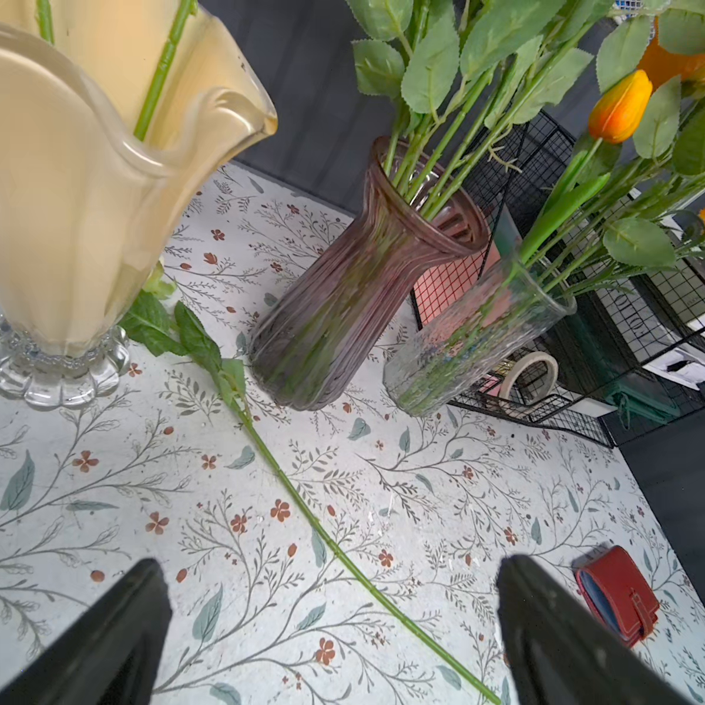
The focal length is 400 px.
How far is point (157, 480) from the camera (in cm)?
28.4
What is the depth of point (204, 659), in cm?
24.4
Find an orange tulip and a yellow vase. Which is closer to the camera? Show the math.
Orange tulip: at (617, 113), depth ≈ 30.2 cm
Yellow vase: at (73, 199), depth ≈ 15.1 cm
Comparison: 15.1 < 30.2
Closer to the camera: yellow vase
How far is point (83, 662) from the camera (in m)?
0.065
